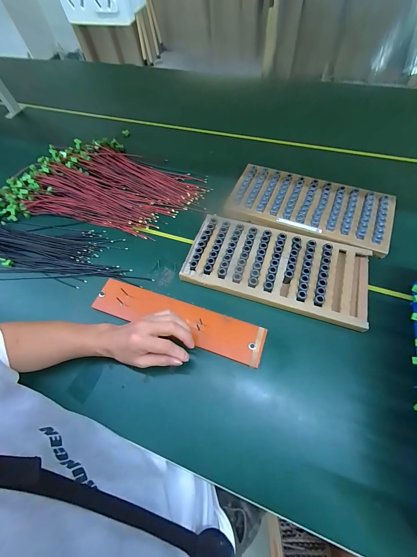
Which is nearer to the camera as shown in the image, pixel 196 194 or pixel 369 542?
pixel 369 542

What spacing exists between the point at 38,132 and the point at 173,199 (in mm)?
773

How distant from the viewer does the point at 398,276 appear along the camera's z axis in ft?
1.538

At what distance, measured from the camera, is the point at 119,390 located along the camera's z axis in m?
0.435

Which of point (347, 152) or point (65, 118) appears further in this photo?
point (65, 118)

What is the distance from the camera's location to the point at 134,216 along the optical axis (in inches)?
23.63

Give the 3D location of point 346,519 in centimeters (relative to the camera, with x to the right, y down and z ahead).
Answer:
(18.6, 32.6, 31.7)

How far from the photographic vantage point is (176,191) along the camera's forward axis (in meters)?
0.634

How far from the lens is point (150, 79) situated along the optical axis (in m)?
1.034

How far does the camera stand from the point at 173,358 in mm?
372

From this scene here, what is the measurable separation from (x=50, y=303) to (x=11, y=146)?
0.817 metres

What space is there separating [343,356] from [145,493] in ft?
1.190

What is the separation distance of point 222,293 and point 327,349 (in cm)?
22.0

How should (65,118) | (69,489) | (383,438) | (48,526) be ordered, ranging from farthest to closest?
(65,118)
(383,438)
(69,489)
(48,526)

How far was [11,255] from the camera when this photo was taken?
1.844 ft

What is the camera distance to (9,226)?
0.626 meters

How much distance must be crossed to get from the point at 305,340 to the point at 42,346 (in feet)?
1.531

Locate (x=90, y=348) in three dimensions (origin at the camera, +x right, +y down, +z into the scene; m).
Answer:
(-0.201, 0.118, 0.399)

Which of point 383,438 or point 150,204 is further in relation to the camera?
point 150,204

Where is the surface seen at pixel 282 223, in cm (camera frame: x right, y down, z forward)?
(16.9, -12.4, 53.5)

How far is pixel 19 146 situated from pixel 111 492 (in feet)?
4.052

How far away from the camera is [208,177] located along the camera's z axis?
66.0cm

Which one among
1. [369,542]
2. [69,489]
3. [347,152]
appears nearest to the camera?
[69,489]
